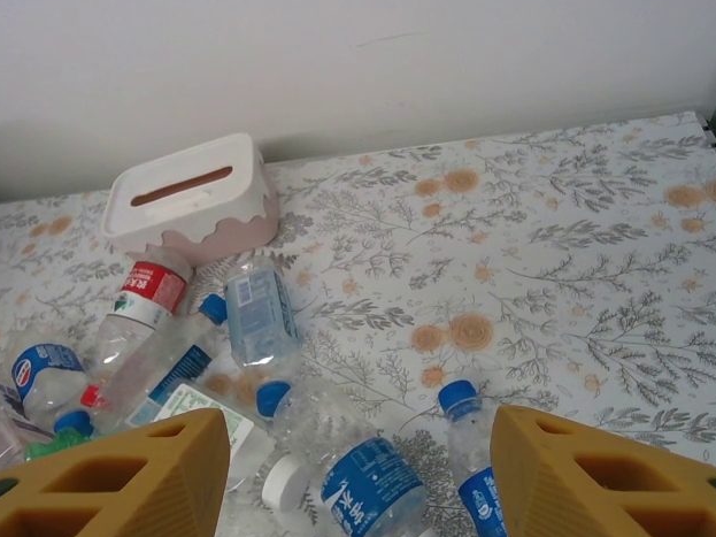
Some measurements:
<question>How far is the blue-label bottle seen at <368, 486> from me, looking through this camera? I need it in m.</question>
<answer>Approximately 0.303 m.</answer>
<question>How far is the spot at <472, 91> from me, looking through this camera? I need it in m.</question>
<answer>Approximately 0.574 m.</answer>
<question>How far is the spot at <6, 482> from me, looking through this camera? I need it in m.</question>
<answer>Approximately 0.064 m.</answer>
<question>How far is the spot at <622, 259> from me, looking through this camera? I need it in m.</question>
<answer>Approximately 0.425 m.</answer>
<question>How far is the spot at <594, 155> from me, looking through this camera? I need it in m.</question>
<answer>Approximately 0.509 m.</answer>
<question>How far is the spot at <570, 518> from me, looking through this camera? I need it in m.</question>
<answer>Approximately 0.062 m.</answer>
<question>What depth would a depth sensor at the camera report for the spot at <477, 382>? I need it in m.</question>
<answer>Depth: 0.391 m.</answer>
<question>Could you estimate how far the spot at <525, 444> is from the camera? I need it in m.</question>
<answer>0.077 m, roughly.</answer>
